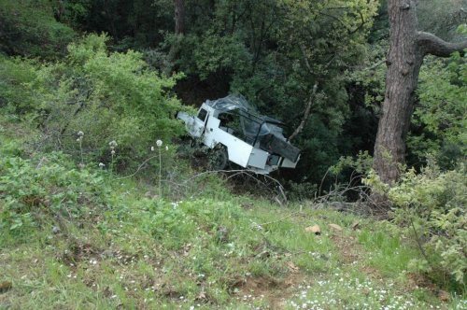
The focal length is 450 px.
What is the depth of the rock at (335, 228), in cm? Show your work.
Opposite edges: (329, 223), (340, 231)
Actual size ≈ 19.6 cm
Size in the image = √((340 − 329)² + (231 − 223)²) = 14 px
Distance from the camera = focal length × actual size / size in the image = 450 × 19.6 / 14 = 630.0 cm
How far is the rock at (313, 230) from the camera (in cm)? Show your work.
Opposite edges: (305, 228), (320, 233)
Actual size ≈ 22.3 cm
Size in the image = √((320 − 305)² + (233 − 228)²) = 16 px
Distance from the camera = focal length × actual size / size in the image = 450 × 22.3 / 16 = 627.2 cm
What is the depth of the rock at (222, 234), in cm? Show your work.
Opposite edges: (222, 226), (222, 242)
Actual size ≈ 18.3 cm
Size in the image = 242 − 226 = 16 px
Distance from the camera = focal length × actual size / size in the image = 450 × 18.3 / 16 = 514.7 cm
